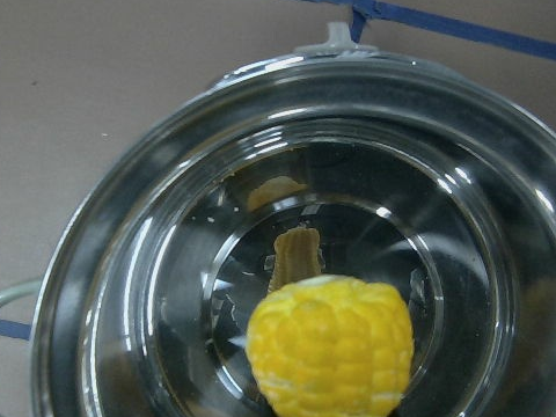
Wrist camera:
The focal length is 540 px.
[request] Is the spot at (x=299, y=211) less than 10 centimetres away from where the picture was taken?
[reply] no
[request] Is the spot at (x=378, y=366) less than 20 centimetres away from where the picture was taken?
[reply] yes
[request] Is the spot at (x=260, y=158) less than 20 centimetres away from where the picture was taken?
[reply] no
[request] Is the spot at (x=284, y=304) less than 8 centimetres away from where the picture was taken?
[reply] no
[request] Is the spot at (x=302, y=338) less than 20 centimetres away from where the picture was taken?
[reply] yes
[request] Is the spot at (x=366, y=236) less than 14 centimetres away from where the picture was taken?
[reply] no
